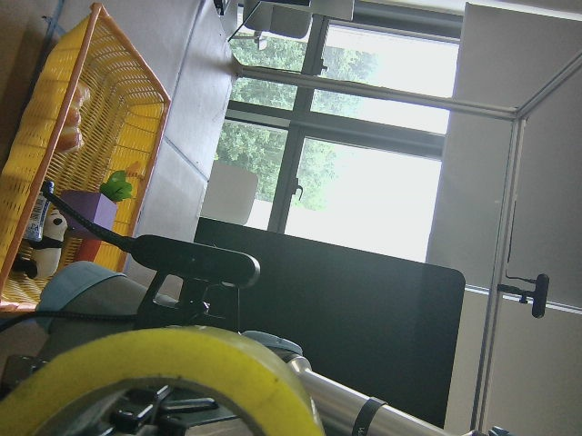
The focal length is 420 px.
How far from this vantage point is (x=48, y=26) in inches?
21.68

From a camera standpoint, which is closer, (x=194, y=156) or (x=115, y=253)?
(x=115, y=253)

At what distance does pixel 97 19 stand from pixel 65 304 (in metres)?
0.391

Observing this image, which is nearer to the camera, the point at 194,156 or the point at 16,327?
the point at 16,327

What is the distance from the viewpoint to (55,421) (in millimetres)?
181

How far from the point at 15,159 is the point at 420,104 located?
1117 millimetres

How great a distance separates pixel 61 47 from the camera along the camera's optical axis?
54.5cm

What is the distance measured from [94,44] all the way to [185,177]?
1.835 feet

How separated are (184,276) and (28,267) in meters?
0.356

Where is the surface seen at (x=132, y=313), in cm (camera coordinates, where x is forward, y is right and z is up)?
(35.7, -13.4, -7.9)

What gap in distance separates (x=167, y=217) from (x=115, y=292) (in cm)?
73.0

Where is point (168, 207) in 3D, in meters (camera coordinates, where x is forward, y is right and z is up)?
(1.075, -0.312, 0.033)

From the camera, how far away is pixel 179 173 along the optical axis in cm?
110.1

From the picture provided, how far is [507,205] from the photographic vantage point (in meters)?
1.226

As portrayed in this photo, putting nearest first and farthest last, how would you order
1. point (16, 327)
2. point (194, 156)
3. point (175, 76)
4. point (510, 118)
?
point (16, 327)
point (175, 76)
point (194, 156)
point (510, 118)

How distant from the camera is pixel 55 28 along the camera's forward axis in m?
0.563

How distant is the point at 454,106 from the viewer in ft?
4.214

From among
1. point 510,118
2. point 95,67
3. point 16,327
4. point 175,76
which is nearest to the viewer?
point 16,327

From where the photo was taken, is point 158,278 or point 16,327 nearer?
point 158,278

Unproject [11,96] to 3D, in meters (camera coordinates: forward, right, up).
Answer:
(0.513, -0.342, 0.151)

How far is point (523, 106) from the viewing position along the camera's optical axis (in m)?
1.243

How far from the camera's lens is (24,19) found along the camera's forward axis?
19.96 inches

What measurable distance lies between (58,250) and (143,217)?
377 mm
